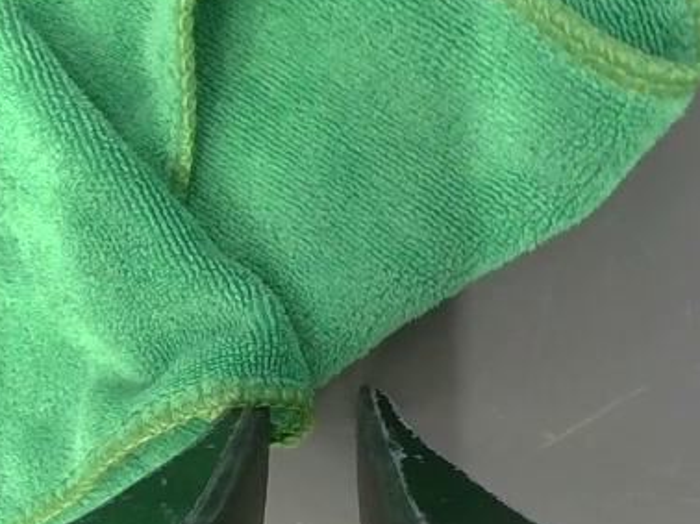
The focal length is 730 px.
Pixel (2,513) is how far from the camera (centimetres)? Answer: I'd say 16.3 centimetres.
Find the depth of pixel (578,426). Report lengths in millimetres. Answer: It's about 142 millimetres away.
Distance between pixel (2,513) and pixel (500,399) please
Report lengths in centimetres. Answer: ~11.7 centimetres
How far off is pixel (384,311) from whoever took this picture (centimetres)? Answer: It's 13.8 centimetres away.
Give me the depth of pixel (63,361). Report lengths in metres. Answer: Somewhere near 0.156 metres.
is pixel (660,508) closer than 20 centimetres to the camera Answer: Yes
